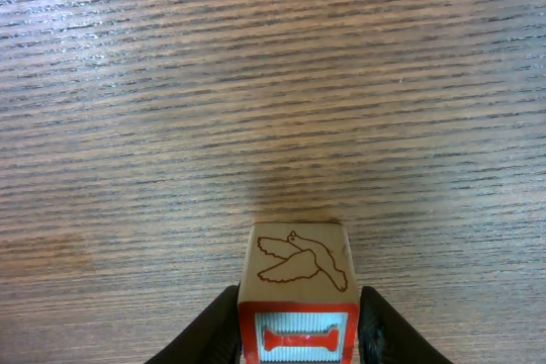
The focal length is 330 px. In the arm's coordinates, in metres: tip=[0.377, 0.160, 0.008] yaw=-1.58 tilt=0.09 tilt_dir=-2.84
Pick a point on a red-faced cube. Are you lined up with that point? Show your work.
Red-faced cube: at (296, 265)
Where the gripper would land: (300, 301)
Offset right in the picture ~ -0.001 m
Offset up in the picture ~ 0.014 m
Picture right, in the arm's axes = (cos(yaw), sin(yaw)) = (cos(-1.58), sin(-1.58)) = (-0.009, -1.000)
Picture up, in the arm's axes = (-sin(yaw), cos(yaw)) = (1.000, -0.009)
Move = offset right * picture right + offset up * picture up = -0.001 * (-0.009, -1.000) + 0.014 * (1.000, -0.009) = (0.014, 0.001) m
New position = tip + move = (0.377, 0.160) + (0.014, 0.001) = (0.391, 0.161) m
Length of the move = sqrt(0.014**2 + 0.001**2) = 0.014 m
Lined up (within 0.02 m)? 0.014 < 0.02, so yes
